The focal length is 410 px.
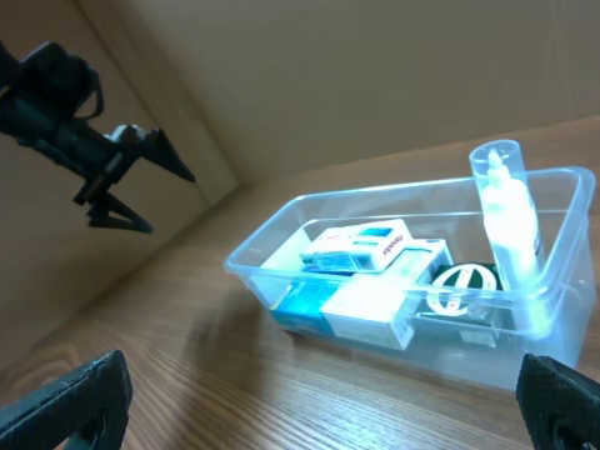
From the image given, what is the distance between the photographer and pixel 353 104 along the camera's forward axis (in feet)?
2.40

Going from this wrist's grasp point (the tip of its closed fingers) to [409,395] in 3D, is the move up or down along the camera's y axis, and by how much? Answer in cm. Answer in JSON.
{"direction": "down", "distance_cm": 9.4}

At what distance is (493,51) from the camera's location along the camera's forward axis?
530mm

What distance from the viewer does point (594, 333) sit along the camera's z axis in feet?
0.86

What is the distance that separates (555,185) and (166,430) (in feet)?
1.34

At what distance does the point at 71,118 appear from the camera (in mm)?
480

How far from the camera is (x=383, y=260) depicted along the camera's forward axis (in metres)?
0.36

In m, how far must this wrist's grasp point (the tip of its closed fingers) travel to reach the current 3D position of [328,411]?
0.26

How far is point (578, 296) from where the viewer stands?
10.25 inches

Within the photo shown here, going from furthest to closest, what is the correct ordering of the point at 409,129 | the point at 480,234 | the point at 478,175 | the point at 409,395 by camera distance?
the point at 409,129 → the point at 480,234 → the point at 409,395 → the point at 478,175

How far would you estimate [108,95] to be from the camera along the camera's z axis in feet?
3.12

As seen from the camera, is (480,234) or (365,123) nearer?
(480,234)

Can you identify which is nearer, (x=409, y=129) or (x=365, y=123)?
(x=409, y=129)

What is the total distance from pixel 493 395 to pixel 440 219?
0.504 ft

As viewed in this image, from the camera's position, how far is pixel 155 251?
969mm

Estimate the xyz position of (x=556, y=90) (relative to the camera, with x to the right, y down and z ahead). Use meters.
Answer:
(0.343, -0.180, 0.509)

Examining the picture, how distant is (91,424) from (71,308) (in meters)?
0.91

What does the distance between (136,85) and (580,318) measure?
1010 mm

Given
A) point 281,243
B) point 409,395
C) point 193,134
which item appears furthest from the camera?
point 193,134

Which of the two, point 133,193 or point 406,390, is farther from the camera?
point 133,193

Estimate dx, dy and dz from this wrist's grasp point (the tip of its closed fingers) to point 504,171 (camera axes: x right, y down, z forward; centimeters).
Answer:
(11.4, -6.6, 13.8)

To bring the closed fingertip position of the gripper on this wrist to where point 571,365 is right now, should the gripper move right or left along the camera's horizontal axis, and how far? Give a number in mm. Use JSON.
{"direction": "right", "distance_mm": 165}

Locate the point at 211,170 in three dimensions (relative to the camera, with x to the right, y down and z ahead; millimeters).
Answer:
(-230, -144, 1099)

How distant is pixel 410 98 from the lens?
65.2 centimetres

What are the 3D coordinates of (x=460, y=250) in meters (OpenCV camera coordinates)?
(0.148, 0.024, 0.362)

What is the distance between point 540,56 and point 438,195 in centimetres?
31.2

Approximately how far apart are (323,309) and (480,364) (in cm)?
14.3
